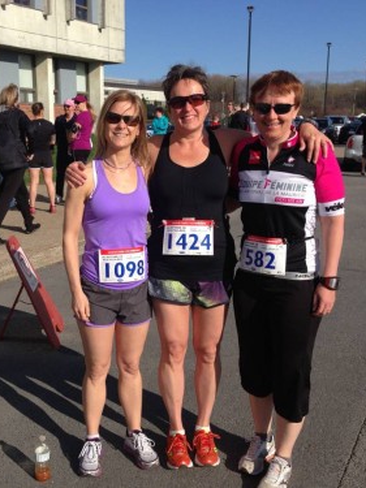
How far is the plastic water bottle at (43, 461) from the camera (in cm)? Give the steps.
Edge pixels: (42, 435), (42, 482)
Real size ~ 23.0 cm
Apparent size = 482 - 435 = 47 px
Focal length ~ 540 px
Depth = focal length * real size / apparent size = 540 * 23.0 / 47 = 264.3 cm
